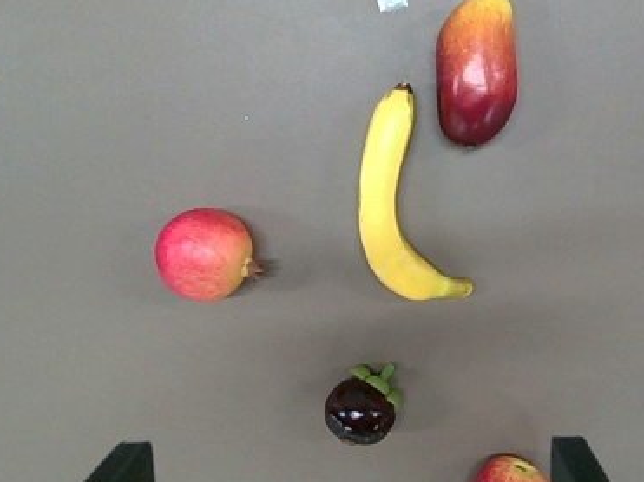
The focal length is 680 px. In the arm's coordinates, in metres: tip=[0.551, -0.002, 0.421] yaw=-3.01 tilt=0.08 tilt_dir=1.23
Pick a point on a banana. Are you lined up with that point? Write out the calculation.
Banana: at (379, 200)
Going straight down, the gripper lands at: (406, 193)
Offset right in the picture ≈ -0.022 m
Offset up in the picture ≈ 0.000 m
Picture right, in the arm's axes = (cos(yaw), sin(yaw)) = (cos(-3.01), sin(-3.01)) = (-0.991, -0.131)
Picture up, in the arm's axes = (-sin(yaw), cos(yaw)) = (0.131, -0.991)
Move = offset right * picture right + offset up * picture up = -0.022 * (-0.991, -0.131) + 0.000 * (0.131, -0.991) = (0.022, 0.003) m
Goal = tip + move = (0.551, -0.002) + (0.022, 0.003) = (0.573, 0.001) m
Distance to move = sqrt(0.022^2 + 0.003^2) = 0.022 m
Lined up (within 0.02 m)? 0.022 >= 0.02, so no
